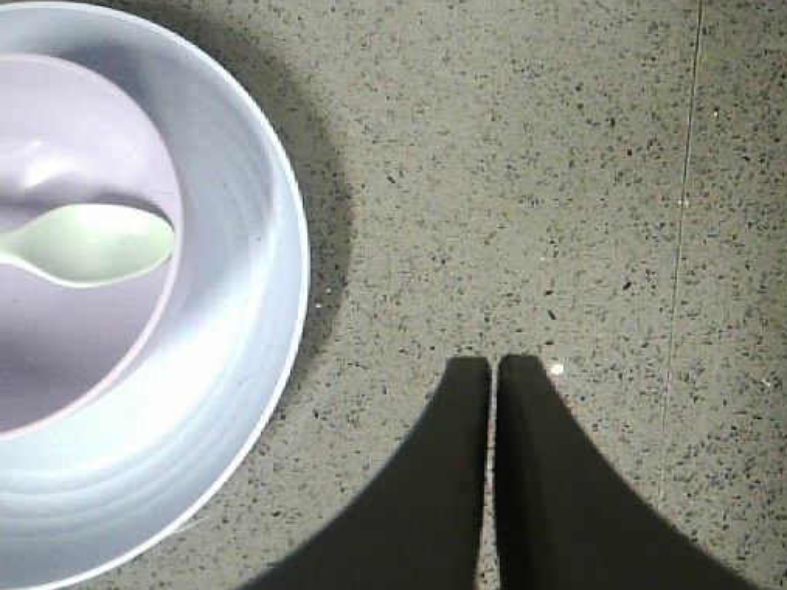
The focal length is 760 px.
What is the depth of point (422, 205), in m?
0.321
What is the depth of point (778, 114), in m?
0.323
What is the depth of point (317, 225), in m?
0.321
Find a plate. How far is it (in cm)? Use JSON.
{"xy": [101, 482], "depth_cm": 29.4}
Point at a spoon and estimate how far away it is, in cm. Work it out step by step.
Location: (81, 246)
Edges: (86, 204), (86, 286)
Size in the image = 286 - 204 = 82 px
Physical size ≈ 3.3 cm
Depth = focal length * physical size / size in the image = 760 * 3.3 / 82 = 30.6 cm
